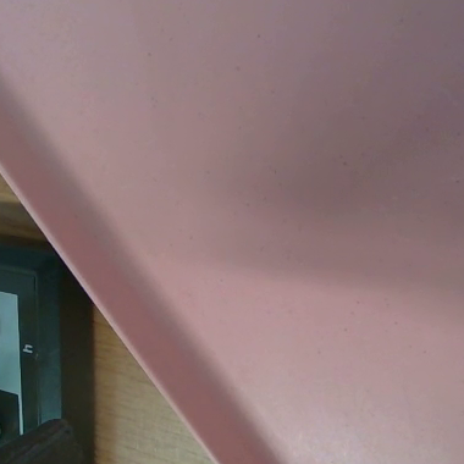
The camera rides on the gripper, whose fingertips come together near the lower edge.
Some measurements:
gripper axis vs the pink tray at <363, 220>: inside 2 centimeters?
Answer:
no
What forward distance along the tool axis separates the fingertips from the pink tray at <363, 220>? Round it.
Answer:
2 inches
